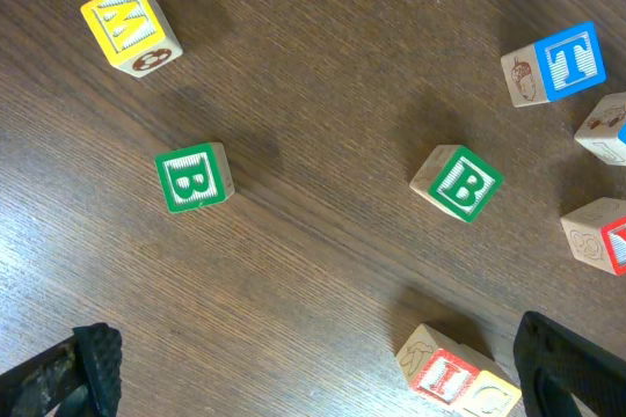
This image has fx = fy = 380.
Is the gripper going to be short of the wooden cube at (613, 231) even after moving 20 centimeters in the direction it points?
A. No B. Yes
A. No
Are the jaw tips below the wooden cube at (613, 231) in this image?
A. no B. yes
B. yes
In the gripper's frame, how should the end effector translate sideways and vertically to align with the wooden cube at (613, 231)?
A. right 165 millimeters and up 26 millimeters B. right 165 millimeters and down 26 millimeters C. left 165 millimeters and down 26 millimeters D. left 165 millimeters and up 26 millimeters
B. right 165 millimeters and down 26 millimeters
